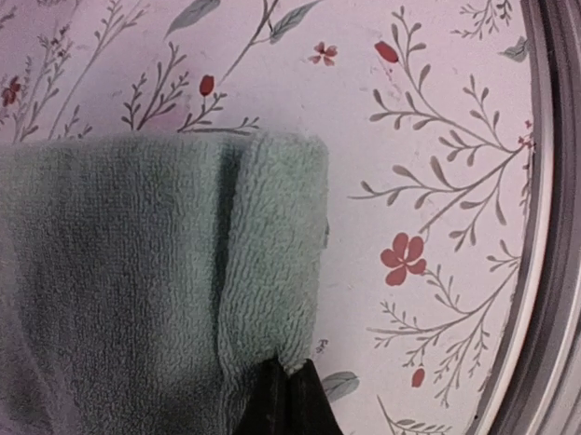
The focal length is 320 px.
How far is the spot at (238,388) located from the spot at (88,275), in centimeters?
6.1 cm

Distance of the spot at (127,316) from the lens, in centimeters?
9.0 cm

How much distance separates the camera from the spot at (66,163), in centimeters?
8.8 cm

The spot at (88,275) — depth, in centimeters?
8.9 cm

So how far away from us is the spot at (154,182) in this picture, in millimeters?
89 mm

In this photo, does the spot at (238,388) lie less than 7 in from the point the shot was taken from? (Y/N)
Y

